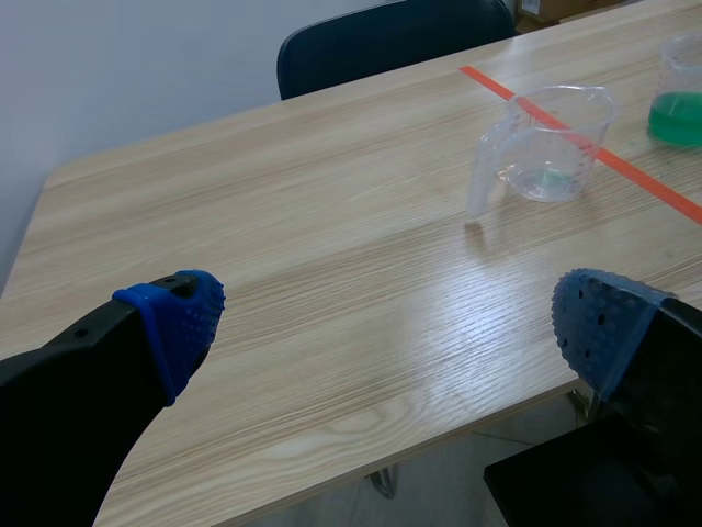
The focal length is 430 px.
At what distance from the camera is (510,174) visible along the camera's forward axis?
426 millimetres

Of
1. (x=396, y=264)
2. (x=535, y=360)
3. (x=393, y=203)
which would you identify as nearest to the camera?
(x=535, y=360)

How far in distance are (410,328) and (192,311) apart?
10.33 inches

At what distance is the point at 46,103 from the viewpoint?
610 millimetres

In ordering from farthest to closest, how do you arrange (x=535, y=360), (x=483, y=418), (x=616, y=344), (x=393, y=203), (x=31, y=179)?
(x=31, y=179), (x=393, y=203), (x=535, y=360), (x=483, y=418), (x=616, y=344)

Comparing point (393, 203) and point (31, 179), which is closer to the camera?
point (393, 203)

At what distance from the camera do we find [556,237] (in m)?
0.393

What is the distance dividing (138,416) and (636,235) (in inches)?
16.61

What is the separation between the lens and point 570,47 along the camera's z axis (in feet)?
2.252

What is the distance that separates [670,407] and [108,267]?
0.493 m

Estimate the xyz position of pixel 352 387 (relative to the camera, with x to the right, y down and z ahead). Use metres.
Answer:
(-0.001, 0.084, 0.316)

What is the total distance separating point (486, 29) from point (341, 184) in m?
0.483

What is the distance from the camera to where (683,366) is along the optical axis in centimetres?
7.5

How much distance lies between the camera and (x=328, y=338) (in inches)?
13.75

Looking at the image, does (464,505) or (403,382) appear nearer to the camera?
(403,382)

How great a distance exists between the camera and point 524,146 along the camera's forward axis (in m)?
0.383

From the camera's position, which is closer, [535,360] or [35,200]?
[535,360]

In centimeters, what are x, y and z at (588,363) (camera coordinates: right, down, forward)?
(5.3, 2.1, 9.7)

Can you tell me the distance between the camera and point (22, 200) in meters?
0.602

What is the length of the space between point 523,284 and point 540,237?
0.206ft

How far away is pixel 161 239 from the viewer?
0.475 metres

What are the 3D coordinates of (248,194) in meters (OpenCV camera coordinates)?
(-0.126, -0.092, 0.514)

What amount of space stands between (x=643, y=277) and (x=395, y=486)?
793mm
